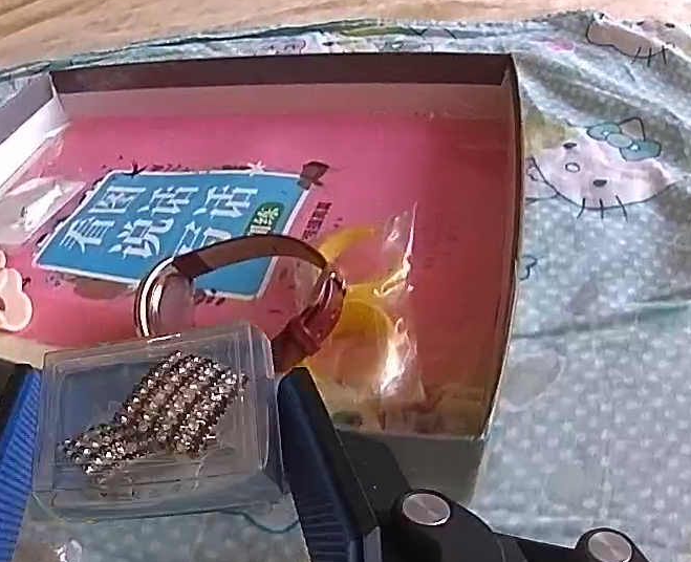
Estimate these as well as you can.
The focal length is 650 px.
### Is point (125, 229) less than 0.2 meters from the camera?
No

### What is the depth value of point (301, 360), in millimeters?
Roughly 214 millimeters

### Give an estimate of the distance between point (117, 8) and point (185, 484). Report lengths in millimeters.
Roughly 579 millimeters

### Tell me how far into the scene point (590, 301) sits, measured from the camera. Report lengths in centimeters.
Roughly 24.0 centimeters

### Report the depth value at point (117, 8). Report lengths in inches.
Roughly 22.0 inches

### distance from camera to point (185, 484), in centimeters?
Roughly 10.3 centimeters

